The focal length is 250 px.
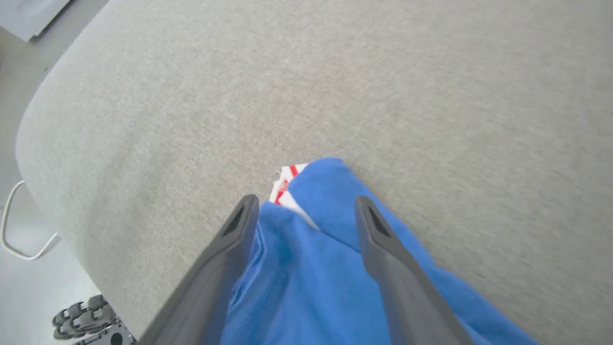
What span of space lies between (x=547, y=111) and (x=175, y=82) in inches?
11.89

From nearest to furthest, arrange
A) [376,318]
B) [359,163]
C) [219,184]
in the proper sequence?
[376,318] → [359,163] → [219,184]

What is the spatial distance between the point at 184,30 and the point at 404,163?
0.264m

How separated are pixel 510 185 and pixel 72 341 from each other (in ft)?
2.255

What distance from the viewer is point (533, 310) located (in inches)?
5.18

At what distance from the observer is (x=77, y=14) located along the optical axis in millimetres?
1035

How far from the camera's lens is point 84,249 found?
234 mm

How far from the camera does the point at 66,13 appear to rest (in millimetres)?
1064

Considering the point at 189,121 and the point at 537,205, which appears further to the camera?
the point at 189,121

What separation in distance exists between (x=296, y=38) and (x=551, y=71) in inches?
7.83

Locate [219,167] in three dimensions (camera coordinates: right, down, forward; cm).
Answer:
(-6.9, -0.4, 20.0)

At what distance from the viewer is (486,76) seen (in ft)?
0.589

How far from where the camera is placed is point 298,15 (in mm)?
237

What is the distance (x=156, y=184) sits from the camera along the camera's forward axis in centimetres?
21.6

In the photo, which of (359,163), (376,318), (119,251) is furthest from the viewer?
(119,251)

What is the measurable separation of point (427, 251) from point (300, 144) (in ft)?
0.355

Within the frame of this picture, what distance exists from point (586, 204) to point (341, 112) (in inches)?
6.32

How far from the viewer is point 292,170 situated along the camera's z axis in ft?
0.588

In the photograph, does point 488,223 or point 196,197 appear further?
point 196,197

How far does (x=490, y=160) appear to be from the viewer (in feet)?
0.521

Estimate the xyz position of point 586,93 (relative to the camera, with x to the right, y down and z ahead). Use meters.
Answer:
(0.194, -0.055, 0.164)

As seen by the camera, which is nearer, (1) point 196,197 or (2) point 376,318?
(2) point 376,318

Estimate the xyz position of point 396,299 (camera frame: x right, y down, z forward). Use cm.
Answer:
(2.3, 3.3, 6.5)
